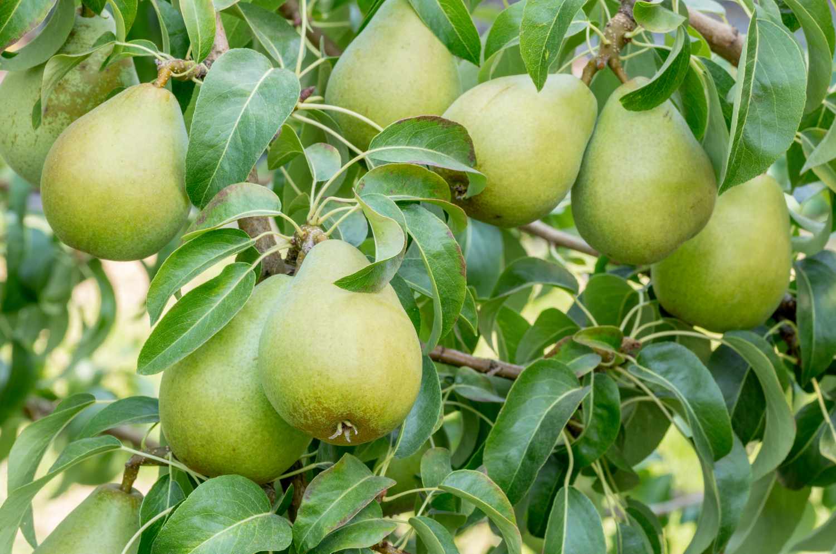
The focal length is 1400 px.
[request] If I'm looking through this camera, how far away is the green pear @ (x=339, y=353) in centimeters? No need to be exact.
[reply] Approx. 60 centimeters.
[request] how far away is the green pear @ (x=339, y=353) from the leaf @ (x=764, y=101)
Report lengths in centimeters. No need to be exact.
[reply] Approx. 25 centimeters.
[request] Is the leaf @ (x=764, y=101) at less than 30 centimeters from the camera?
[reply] Nope.
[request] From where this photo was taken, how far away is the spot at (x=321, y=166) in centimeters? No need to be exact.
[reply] Approx. 71 centimeters.
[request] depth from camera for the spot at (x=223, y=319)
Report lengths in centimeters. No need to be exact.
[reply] Approx. 64 centimeters.
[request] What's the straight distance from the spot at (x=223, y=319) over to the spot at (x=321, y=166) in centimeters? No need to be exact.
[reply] Approx. 11 centimeters.
